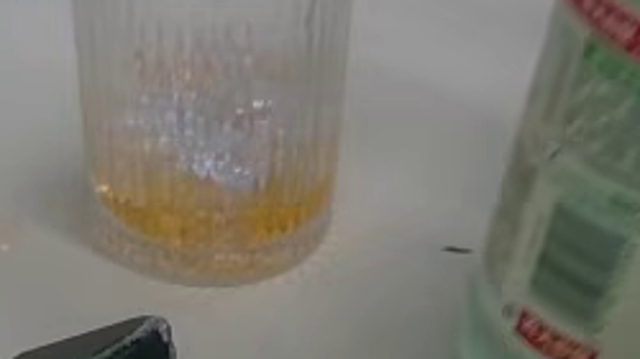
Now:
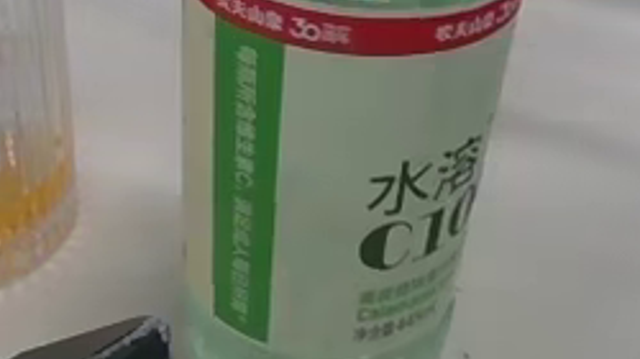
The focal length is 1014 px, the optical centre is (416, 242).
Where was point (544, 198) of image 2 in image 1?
out of view
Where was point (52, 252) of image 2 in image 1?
[308, 255]
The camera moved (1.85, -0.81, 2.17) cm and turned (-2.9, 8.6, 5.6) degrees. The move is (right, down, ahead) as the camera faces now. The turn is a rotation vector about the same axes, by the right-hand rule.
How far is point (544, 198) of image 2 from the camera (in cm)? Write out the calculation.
Match in image 1: out of view, so can't triangulate
Estimated depth ≈ 29.3 cm
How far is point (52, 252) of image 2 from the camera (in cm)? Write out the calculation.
Match in image 1: (308, 255)
Lens distortion: small
Corrected for the turn = (308, 255) rotated by (2.9, -8.6, -5.6) degrees = (150, 222)
Shift in x = 150 - 52 = 98 px
Pixels from centre = 150 - 416 = -266 px
Depth = (focal length × move right - pixels from centre × move ahead) / shift = (1014 × 1.85 - (-266) × 2.17) / 98 = (1875.9 - (-577.22)) / 98 = 2453.12 / 98 = 25.0 cm
